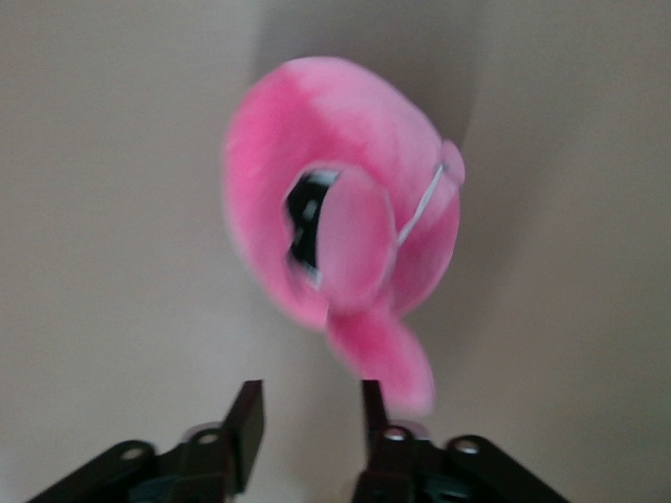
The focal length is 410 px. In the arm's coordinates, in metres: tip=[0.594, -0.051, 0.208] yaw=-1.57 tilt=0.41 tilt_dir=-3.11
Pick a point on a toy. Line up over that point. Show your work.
Toy: at (329, 233)
Spot straight below the gripper: (318, 201)
Offset right in the image ≈ 0.008 m
Offset up in the image ≈ 0.023 m (measured parallel to the ground, though from here the point appears below the landing spot)
Image right, in the arm's axes = (cos(yaw), sin(yaw)) = (cos(-1.57), sin(-1.57)) = (0.001, -1.000)
Image up, in the arm's axes = (-sin(yaw), cos(yaw)) = (1.000, 0.001)
Move = offset right · image right + offset up · image up = 0.008 · (0.001, -1.000) + 0.023 · (1.000, 0.001) = (0.023, -0.008) m
Goal = tip + move = (0.594, -0.051) + (0.023, -0.008) = (0.617, -0.059) m
Distance to move = √(0.023² + (-0.008)²) = 0.024 m
Lined up to begin with (within 0.02 m)? 0.024 ≥ 0.02, so no
